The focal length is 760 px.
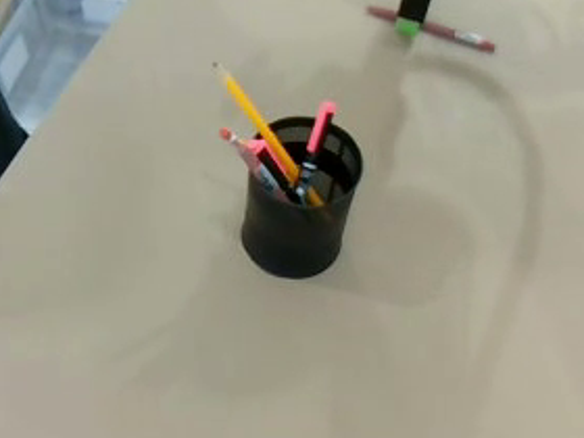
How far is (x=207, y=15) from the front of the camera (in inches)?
30.00

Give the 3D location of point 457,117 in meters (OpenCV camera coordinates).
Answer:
(0.162, -0.099, 0.720)

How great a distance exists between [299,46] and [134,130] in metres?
0.194

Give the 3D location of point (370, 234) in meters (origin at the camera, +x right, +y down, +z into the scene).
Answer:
(0.066, 0.012, 0.632)

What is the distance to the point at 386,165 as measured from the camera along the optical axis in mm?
677

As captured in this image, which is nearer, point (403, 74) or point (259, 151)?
point (259, 151)

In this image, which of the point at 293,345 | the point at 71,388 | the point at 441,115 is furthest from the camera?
the point at 441,115

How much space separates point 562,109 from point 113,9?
1.496m

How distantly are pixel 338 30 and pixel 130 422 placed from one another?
0.456m

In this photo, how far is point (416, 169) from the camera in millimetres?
678

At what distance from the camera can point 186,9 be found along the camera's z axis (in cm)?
76.4

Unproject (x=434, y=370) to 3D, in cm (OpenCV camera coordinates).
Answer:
(11.2, 11.4, 57.0)

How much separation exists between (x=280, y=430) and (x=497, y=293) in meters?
0.220

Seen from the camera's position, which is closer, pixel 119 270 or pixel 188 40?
pixel 119 270

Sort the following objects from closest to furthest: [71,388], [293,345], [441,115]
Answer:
[71,388]
[293,345]
[441,115]

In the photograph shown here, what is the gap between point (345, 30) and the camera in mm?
772

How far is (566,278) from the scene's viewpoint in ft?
2.077

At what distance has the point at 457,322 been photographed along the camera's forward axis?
59.6 centimetres

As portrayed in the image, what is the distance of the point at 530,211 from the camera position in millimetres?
667

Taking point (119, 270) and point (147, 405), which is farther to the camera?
point (119, 270)

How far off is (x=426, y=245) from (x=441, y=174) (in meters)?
0.080

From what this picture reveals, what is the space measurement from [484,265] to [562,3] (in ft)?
1.334

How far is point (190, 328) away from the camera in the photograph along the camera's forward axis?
0.565m
